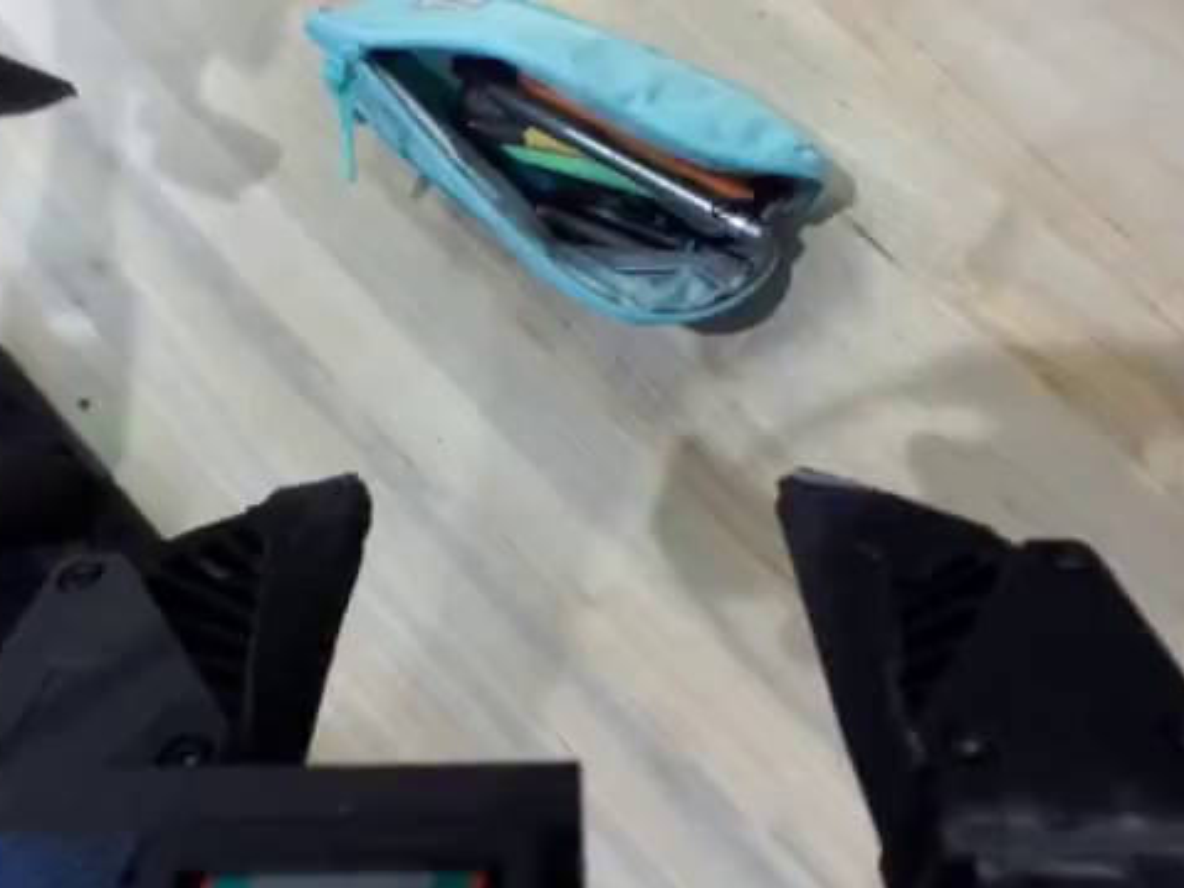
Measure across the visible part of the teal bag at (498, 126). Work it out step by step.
Actual span ≈ 20.9 cm
Opposite edges: (328, 54), (795, 252)
Span in pixels = √((795 - 328)² + (252 - 54)²) = 507 px
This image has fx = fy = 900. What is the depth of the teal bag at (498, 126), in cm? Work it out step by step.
Depth = focal length × actual span / span in pixels = 900 × 20.9 / 507 = 37.1 cm
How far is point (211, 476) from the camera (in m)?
0.515
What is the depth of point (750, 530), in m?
0.411
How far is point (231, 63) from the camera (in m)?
0.493
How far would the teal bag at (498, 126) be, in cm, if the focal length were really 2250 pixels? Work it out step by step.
Depth = focal length × actual span / span in pixels = 2250 × 20.9 / 507 = 92.8 cm
